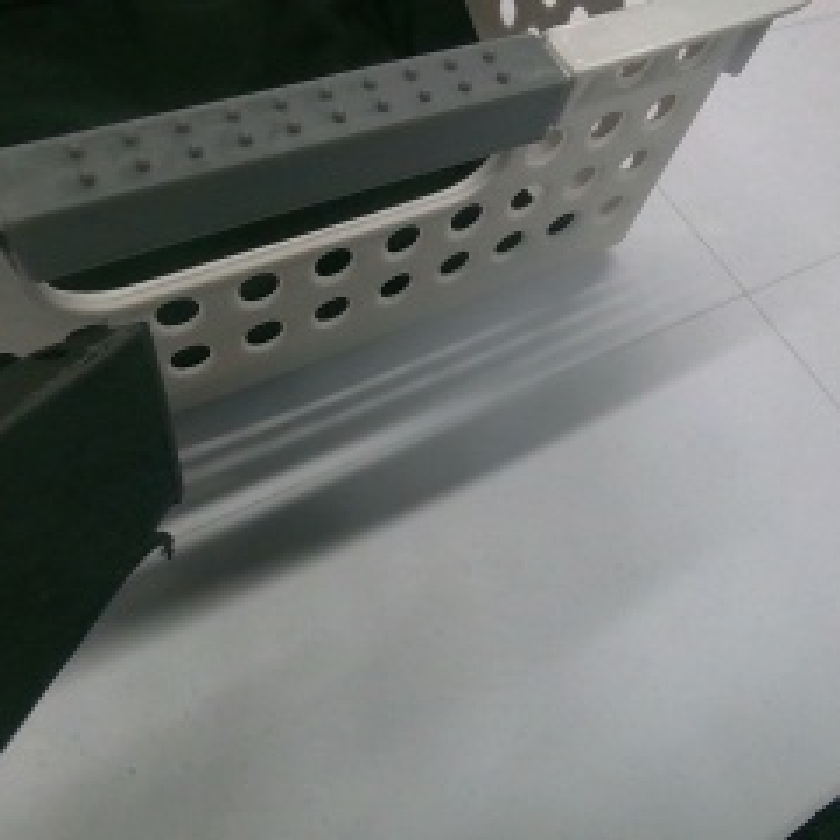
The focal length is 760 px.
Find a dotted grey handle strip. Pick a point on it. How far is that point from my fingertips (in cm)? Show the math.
Where the fingertips would meet: pixel (554, 433), depth ≈ 11.2 cm
Dotted grey handle strip: pixel (271, 148), depth ≈ 9.6 cm
Forward = object depth − fingertip depth = 9.6 − 11.2 = -1.6 cm
Right of the fingertips ≈ -3.7 cm
Down from the fingertips ≈ -3.6 cm
Total distance = √(forward² + right² + down²) = √((-1.6)² + (-3.7)² + (-3.6)²) = 5.4 cm
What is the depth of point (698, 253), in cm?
21.6
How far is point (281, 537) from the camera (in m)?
0.158
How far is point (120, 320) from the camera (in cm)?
12.1
